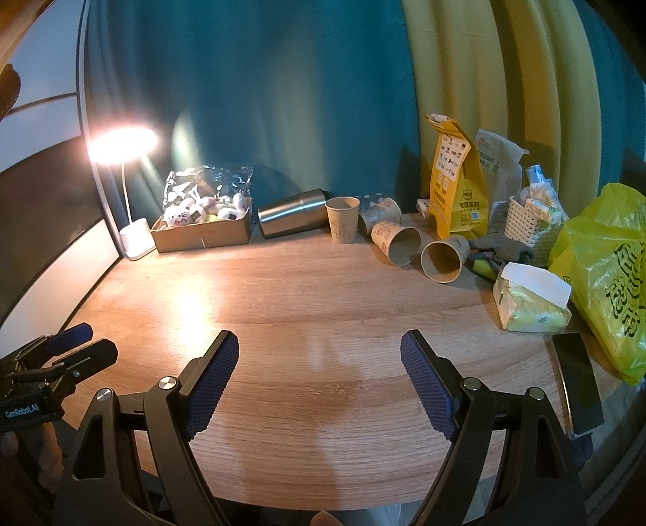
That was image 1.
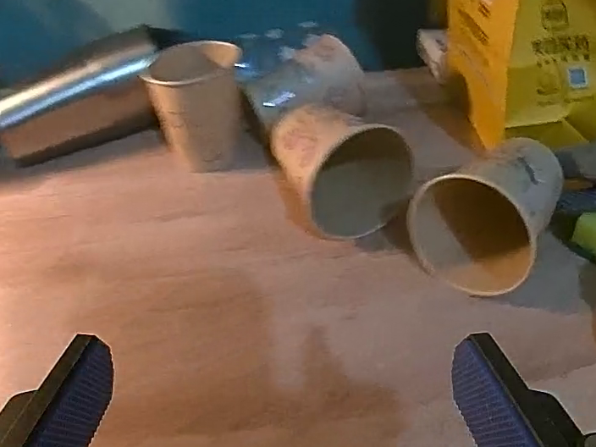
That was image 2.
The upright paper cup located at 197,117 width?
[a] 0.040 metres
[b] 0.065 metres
[b] 0.065 metres

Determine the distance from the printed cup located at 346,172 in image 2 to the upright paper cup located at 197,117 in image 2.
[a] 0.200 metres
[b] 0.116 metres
[b] 0.116 metres

